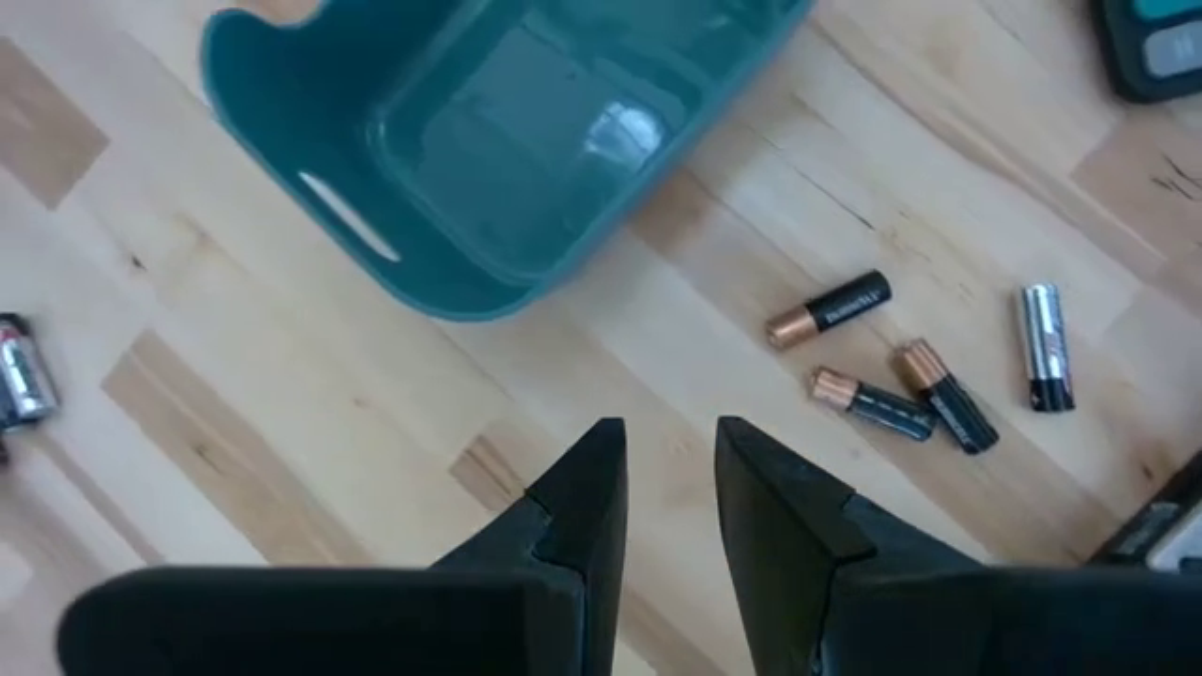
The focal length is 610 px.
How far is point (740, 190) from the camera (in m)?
0.255
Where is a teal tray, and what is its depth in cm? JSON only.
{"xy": [470, 124], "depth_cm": 26.4}
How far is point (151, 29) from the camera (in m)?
0.287
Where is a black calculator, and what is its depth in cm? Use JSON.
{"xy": [1150, 74], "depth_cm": 22.5}
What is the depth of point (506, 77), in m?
0.262
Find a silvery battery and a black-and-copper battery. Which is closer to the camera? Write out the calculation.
Silvery battery: pixel (30, 402), depth ≈ 27.9 cm
Black-and-copper battery: pixel (870, 402), depth ≈ 23.6 cm
Comparison: 23.6 < 27.9
Closer: black-and-copper battery
